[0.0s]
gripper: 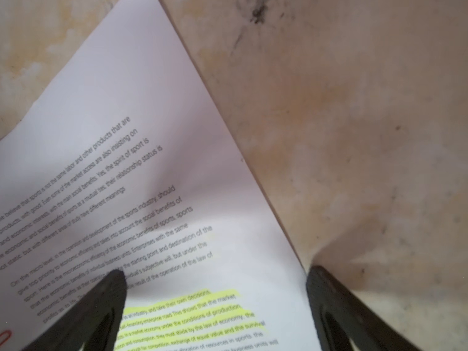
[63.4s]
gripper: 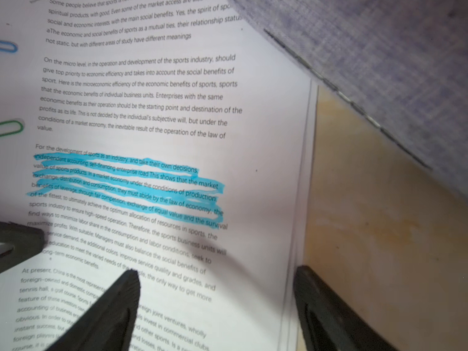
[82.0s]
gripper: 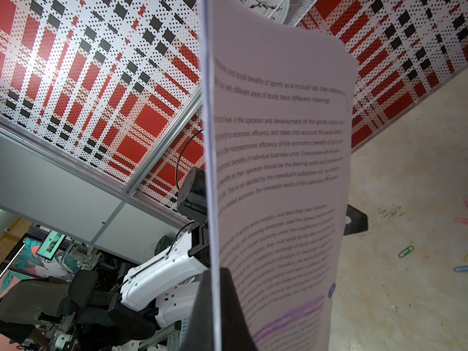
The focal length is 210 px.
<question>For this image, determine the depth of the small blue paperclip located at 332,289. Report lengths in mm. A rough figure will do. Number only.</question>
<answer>177</answer>
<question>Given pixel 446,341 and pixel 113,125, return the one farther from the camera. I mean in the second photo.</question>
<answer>pixel 113,125</answer>
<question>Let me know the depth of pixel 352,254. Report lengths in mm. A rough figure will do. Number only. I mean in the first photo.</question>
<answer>99</answer>
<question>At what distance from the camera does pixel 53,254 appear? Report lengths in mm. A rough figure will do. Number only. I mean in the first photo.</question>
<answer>130</answer>
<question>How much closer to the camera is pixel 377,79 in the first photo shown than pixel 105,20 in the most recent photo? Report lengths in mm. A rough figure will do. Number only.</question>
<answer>337</answer>
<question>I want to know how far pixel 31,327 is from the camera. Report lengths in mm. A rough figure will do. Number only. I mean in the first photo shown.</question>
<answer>137</answer>
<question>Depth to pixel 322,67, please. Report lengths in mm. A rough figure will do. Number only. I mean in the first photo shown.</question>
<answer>80</answer>
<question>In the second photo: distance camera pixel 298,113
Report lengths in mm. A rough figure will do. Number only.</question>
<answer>98</answer>
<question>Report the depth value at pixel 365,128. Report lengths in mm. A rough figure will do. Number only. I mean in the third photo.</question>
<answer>649</answer>
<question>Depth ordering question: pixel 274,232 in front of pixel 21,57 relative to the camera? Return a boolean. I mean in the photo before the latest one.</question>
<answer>true</answer>
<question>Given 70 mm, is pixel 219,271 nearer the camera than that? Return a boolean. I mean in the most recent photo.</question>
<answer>false</answer>
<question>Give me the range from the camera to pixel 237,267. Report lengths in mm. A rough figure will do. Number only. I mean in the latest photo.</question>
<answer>104</answer>
